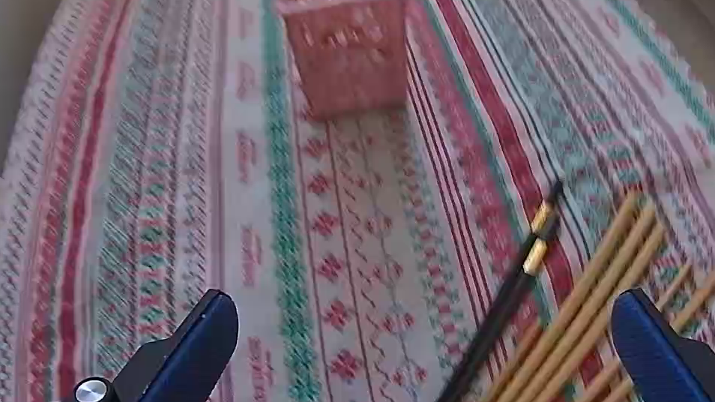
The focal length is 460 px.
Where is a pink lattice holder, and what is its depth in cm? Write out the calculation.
Pixel: (345, 37)
Opposite edges: (286, 31), (405, 15)
Size in the image = √((405 - 286)² + (31 - 15)²) = 120 px
Actual size ≈ 6.4 cm
Distance from the camera = focal length · actual size / size in the image = 460 · 6.4 / 120 = 24.5 cm
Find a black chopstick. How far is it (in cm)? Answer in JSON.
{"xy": [516, 284], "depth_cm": 24.1}
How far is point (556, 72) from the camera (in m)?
0.33
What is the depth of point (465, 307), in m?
0.24
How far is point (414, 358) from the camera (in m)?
0.22
